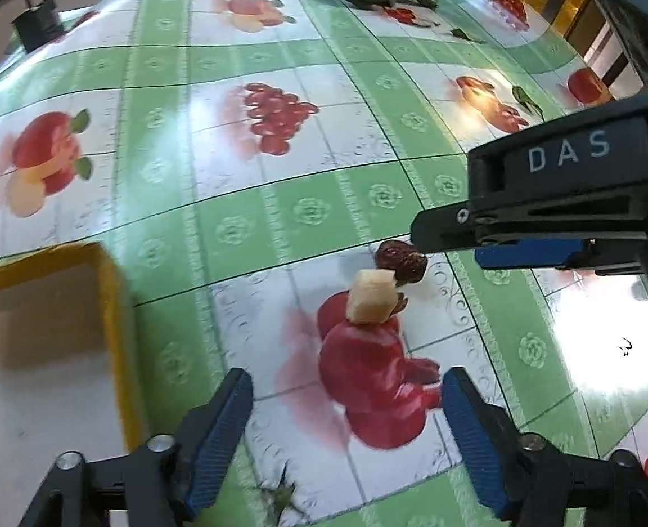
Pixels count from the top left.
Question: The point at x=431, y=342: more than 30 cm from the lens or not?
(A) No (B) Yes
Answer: A

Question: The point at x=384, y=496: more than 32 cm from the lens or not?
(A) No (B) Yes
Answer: A

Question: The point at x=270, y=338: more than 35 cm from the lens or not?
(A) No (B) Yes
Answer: A

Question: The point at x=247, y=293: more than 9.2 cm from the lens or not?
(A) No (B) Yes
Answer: B

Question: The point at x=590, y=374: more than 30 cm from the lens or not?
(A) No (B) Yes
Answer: A

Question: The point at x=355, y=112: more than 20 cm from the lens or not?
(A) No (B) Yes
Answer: B

